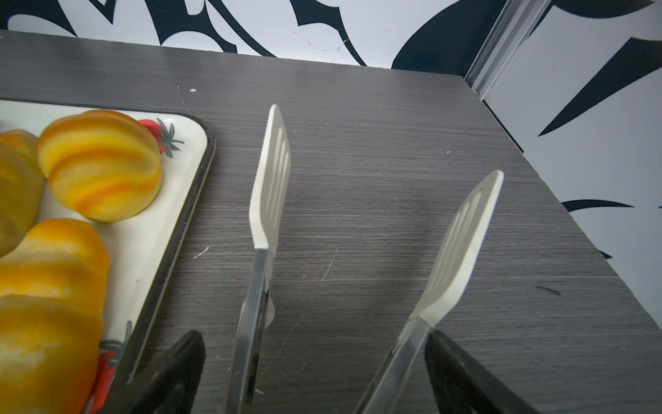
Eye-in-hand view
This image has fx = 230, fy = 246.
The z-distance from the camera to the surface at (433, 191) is 22 cm.
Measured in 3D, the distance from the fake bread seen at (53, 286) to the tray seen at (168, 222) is 7 cm.
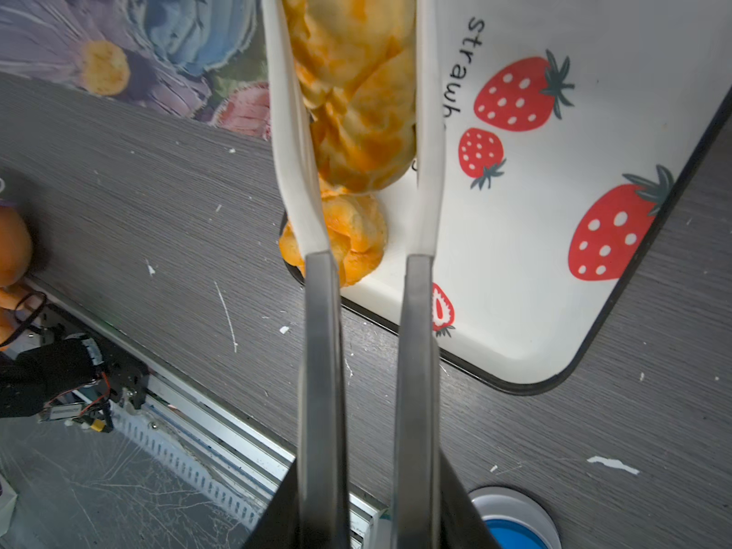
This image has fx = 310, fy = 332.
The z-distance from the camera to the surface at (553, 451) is 25 cm.
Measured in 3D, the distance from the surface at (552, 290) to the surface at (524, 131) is 11 cm.
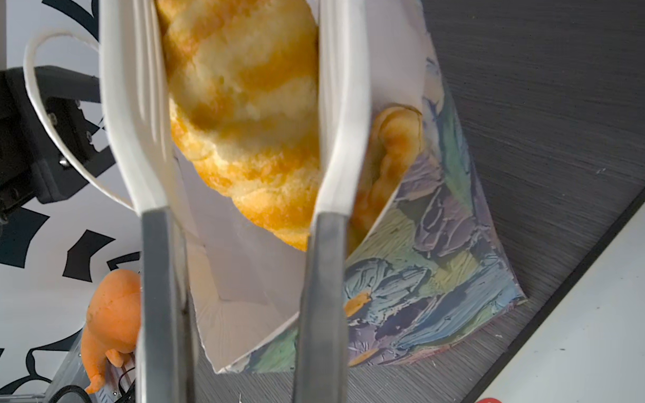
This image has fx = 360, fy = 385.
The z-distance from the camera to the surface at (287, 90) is 11 cm.
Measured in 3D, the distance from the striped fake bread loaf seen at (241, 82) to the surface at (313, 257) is 6 cm.
